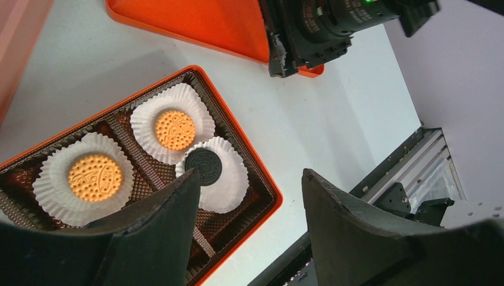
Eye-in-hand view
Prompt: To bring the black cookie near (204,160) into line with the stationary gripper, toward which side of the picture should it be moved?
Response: right

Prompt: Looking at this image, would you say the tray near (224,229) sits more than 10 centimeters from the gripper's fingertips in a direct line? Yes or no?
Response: Yes

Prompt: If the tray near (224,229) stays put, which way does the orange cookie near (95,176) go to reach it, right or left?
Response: right

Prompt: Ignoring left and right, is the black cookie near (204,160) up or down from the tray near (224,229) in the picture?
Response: up

